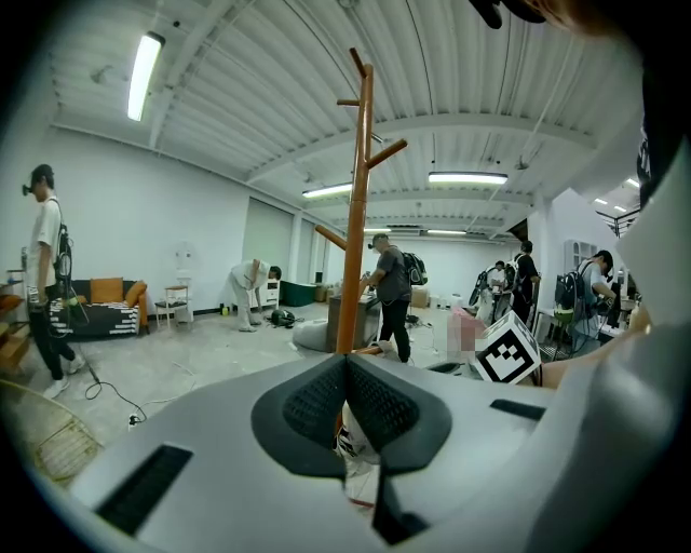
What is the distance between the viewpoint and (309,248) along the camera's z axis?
22.292ft

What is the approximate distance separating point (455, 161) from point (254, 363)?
4825mm

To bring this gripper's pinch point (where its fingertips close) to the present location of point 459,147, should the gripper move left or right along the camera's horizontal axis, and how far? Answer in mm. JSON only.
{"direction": "right", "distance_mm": 1927}

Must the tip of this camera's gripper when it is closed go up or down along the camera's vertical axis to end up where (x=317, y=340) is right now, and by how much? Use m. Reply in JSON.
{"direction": "down", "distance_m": 0.961}

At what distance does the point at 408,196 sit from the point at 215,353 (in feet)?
17.531

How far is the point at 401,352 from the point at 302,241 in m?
5.522

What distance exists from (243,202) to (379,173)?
3.565m

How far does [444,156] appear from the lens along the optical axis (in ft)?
7.812

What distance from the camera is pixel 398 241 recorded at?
6.583 metres

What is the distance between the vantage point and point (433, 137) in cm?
200.4

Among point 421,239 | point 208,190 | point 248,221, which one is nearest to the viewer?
point 208,190

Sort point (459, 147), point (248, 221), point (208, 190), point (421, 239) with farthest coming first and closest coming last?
point (421, 239)
point (248, 221)
point (208, 190)
point (459, 147)

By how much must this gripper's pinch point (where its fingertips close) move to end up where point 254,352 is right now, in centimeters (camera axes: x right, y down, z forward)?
(-142.7, 112.1, 206.4)

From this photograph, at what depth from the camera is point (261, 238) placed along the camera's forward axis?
4.608 meters

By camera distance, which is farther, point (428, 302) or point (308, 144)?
point (428, 302)

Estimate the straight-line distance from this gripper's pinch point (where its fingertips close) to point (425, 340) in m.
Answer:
3.797

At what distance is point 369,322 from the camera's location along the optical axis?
240.5 centimetres

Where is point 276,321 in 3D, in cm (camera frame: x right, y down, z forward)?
(-155.2, 100.5, 339.0)

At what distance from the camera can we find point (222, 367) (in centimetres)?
163.3

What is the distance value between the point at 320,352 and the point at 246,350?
3.814ft

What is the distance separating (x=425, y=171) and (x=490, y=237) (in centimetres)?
463.4

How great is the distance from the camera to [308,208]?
551.4 centimetres

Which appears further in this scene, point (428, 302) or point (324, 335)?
point (428, 302)

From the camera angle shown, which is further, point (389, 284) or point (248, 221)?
point (248, 221)

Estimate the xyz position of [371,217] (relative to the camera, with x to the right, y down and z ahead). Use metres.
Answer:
(0.996, -2.344, 6.287)

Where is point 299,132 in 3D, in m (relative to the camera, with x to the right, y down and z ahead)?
(-0.795, -2.417, 2.162)

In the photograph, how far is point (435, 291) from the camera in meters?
6.184
